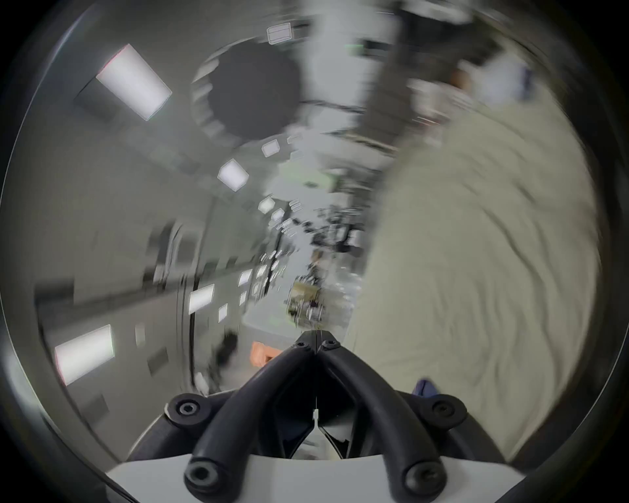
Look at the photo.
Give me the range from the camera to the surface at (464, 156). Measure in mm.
349 mm

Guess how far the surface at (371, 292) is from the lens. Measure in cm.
89.8 cm

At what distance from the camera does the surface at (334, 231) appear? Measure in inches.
168.9 in

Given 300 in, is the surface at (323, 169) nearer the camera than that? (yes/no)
yes

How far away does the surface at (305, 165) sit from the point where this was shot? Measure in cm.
383.1 cm

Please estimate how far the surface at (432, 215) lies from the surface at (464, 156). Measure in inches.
8.1 in

